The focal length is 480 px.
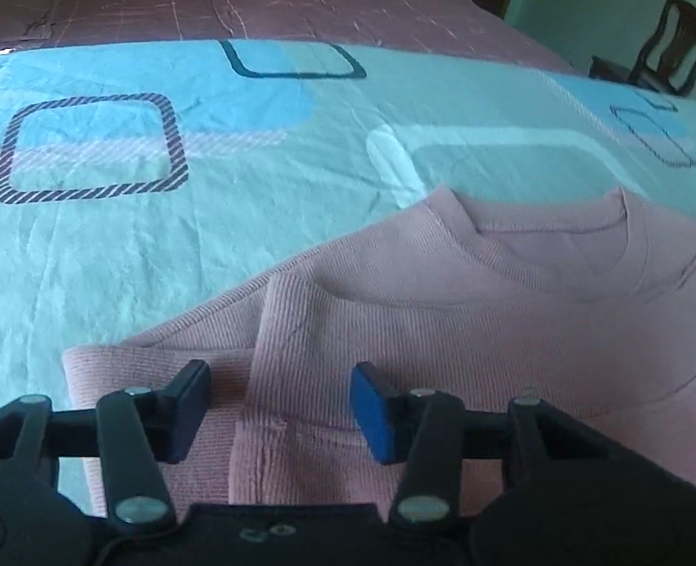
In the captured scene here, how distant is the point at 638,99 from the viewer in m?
0.547

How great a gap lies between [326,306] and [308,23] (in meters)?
1.022

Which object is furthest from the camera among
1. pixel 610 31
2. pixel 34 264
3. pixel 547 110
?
pixel 610 31

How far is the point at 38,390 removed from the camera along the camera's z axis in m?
0.141

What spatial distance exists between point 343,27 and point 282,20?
14.9 cm

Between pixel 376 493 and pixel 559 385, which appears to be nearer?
pixel 376 493

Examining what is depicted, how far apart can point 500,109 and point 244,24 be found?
862 mm

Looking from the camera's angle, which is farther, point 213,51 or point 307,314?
point 213,51

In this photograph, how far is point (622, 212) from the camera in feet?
1.042

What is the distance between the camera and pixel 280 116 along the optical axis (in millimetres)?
290

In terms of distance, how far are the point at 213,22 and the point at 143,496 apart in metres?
1.251

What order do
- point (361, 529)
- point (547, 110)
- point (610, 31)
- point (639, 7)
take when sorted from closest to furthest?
point (361, 529) → point (547, 110) → point (639, 7) → point (610, 31)

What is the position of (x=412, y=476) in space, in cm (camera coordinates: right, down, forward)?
(1.1, 3.1, 7.2)

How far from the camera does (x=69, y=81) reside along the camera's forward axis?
0.271 m

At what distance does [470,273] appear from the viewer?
0.230 m

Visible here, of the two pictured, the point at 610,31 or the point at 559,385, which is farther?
the point at 610,31

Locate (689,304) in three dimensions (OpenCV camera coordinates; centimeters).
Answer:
(23.3, 1.7, 26.4)

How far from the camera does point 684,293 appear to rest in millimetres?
271

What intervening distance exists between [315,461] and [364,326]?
0.186 feet

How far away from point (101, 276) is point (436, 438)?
6.08 inches

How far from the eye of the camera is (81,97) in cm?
25.9

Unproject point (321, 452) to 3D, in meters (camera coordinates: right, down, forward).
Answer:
(-0.007, 0.055, 0.148)

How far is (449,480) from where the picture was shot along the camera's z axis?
2.79 inches
